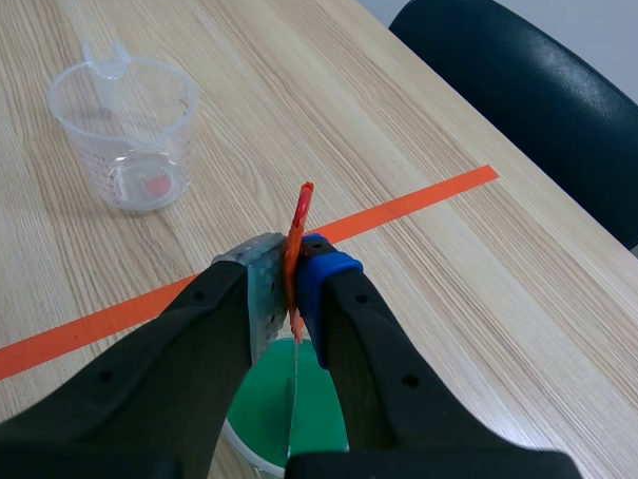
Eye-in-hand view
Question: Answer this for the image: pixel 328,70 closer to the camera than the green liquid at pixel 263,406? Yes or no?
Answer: No

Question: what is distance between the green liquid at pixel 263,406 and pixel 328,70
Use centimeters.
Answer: They're about 39.9 cm apart.

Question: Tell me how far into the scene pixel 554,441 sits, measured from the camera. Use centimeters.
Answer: Roughly 28.7 cm from the viewpoint.

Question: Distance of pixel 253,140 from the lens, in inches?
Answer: Estimated at 15.9 in.

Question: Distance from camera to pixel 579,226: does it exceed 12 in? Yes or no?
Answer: Yes

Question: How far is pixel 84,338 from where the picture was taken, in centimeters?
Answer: Around 26.8 cm.

